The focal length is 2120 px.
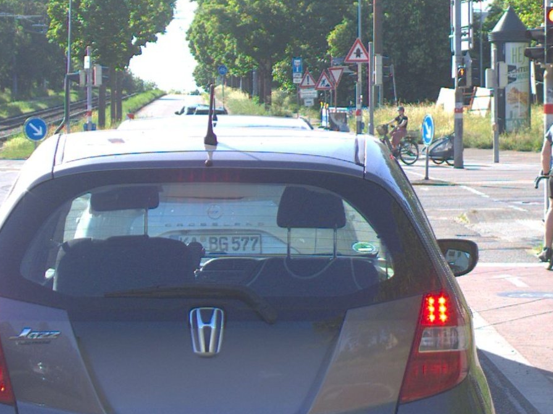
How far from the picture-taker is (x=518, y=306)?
17744mm

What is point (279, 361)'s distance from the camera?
577 cm

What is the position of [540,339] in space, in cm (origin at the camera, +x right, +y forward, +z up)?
(190, 1521, -95)

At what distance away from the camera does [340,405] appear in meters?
5.75

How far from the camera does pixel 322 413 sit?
18.5 ft

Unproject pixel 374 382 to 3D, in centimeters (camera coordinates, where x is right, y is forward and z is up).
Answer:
(27, 579, -48)

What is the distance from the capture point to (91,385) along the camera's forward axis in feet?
18.9

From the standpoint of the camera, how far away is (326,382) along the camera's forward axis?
5763mm

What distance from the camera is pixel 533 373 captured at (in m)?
13.2

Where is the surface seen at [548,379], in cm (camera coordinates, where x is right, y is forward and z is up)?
(166, 1292, -105)

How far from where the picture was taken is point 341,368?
18.8 ft

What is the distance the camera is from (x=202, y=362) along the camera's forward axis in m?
5.75
